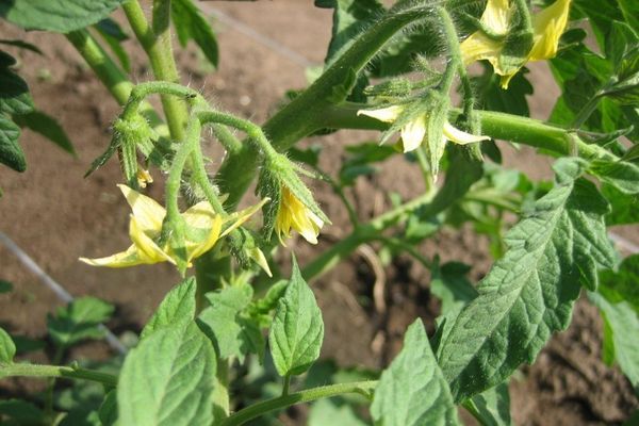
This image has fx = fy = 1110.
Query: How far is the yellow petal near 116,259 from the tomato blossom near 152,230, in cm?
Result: 0.8 cm
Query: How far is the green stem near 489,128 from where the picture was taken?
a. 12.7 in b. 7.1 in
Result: b
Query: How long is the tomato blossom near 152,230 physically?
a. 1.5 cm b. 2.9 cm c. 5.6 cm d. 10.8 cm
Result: b
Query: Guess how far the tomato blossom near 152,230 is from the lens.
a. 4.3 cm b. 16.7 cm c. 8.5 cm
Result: b
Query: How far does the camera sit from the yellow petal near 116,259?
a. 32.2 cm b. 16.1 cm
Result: b
